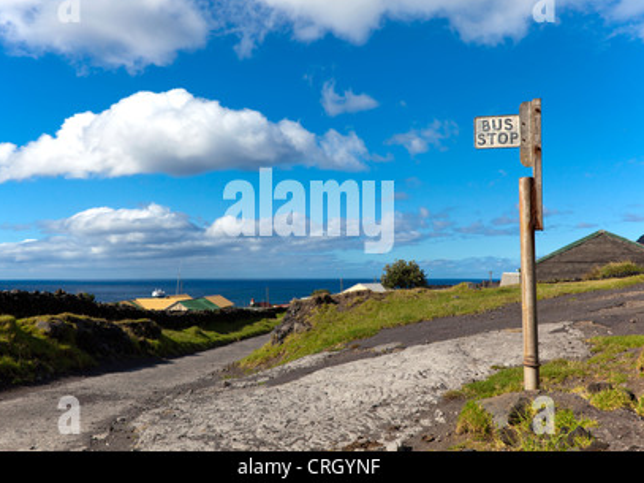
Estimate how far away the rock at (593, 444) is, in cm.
616.4
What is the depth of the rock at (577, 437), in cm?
638.7
